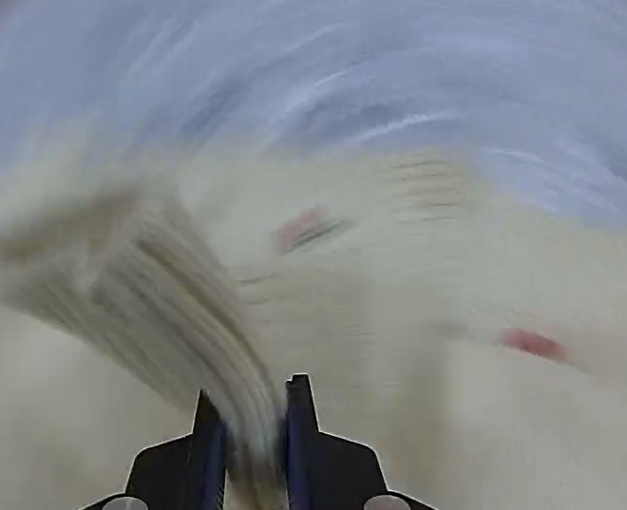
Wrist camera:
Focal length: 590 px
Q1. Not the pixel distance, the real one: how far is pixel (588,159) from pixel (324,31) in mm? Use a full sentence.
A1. The real-world distance between pixel (588,159) and pixel (324,31) is approximately 207 millimeters.

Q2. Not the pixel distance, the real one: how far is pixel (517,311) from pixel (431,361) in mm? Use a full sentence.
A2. The real-world distance between pixel (517,311) and pixel (431,361) is approximately 51 millimeters.

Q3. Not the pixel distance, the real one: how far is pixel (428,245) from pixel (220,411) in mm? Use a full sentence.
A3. The real-world distance between pixel (428,245) and pixel (220,411) is approximately 178 millimeters.

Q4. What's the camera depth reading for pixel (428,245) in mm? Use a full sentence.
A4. Pixel (428,245) appears at a camera distance of 264 millimeters.

